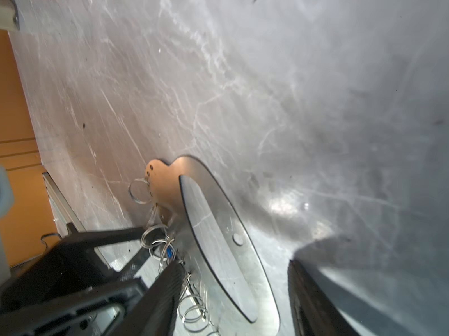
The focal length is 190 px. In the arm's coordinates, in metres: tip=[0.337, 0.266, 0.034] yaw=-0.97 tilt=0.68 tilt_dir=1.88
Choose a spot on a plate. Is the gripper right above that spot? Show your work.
Plate: pixel (253, 267)
Going straight down, the gripper lands at: (252, 246)
Gap right in the image ≈ 0.001 m
Gap up in the image ≈ -0.014 m
Image right, in the arm's axes = (cos(yaw), sin(yaw)) = (cos(-0.97), sin(-0.97)) = (0.565, -0.825)
Image up, in the arm's axes = (-sin(yaw), cos(yaw)) = (0.825, 0.565)
Move = gap right * image right + gap up * image up = 0.001 * (0.565, -0.825) + (-0.014) * (0.825, 0.565) = (-0.011, -0.009) m
Goal = tip + move = (0.337, 0.266) + (-0.011, -0.009) = (0.326, 0.257) m
Distance to move = sqrt((-0.011)^2 + (-0.009)^2) = 0.014 m
Lined up (within 0.02 m)? 0.014 < 0.02, so yes
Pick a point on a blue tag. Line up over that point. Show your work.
Blue tag: pixel (170, 251)
Going straight down, the gripper lands at: (252, 246)
Gap right in the image ≈ -0.082 m
Gap up in the image ≈ -0.044 m
Image right, in the arm's axes = (cos(yaw), sin(yaw)) = (cos(-0.97), sin(-0.97)) = (0.565, -0.825)
Image up, in the arm's axes = (-sin(yaw), cos(yaw)) = (0.825, 0.565)
Move = gap right * image right + gap up * image up = -0.082 * (0.565, -0.825) + (-0.044) * (0.825, 0.565) = (-0.083, 0.043) m
Goal = tip + move = (0.337, 0.266) + (-0.083, 0.043) = (0.254, 0.309) m
Distance to move = sqrt((-0.083)^2 + 0.043^2) = 0.093 m
Lined up to begin with (within 0.02 m)? 0.093 >= 0.02, so no
